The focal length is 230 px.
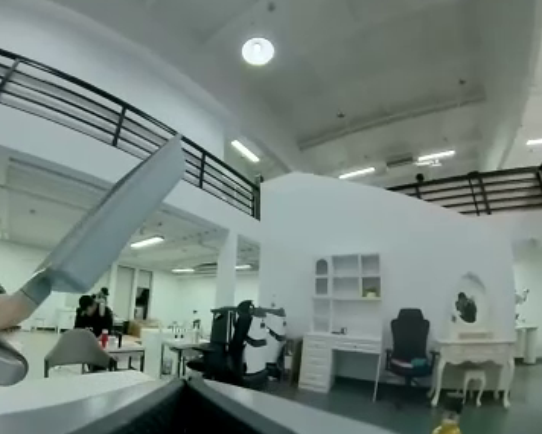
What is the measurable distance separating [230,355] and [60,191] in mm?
3336

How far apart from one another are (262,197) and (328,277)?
2.09 m

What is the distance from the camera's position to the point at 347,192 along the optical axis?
3897 mm

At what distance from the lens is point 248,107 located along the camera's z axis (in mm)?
5295

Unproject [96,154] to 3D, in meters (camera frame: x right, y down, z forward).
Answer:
(-1.859, -0.806, 2.079)

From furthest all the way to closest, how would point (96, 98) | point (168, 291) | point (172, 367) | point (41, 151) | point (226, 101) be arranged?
point (168, 291) > point (226, 101) > point (172, 367) > point (96, 98) > point (41, 151)

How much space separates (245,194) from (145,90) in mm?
2752

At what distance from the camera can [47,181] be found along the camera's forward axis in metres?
2.22

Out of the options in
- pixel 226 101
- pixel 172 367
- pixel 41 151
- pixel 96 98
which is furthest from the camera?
pixel 226 101

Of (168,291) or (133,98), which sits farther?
(168,291)

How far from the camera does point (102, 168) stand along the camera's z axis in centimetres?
211.7

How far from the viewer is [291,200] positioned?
436.9cm

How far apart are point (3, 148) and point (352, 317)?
467.9 cm

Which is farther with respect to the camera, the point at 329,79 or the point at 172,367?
the point at 329,79

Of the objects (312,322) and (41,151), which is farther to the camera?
(312,322)

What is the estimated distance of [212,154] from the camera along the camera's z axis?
400.5 centimetres

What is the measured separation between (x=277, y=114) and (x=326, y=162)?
2.55m

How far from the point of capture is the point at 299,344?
9.942 feet

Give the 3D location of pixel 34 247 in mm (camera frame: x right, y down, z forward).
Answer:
(-6409, 520, 4080)

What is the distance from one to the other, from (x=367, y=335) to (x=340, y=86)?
512.9cm

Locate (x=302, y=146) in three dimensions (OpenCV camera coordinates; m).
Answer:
(0.977, -2.104, 7.248)

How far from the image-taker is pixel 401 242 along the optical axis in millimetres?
3279

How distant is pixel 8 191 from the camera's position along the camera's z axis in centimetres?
201.5
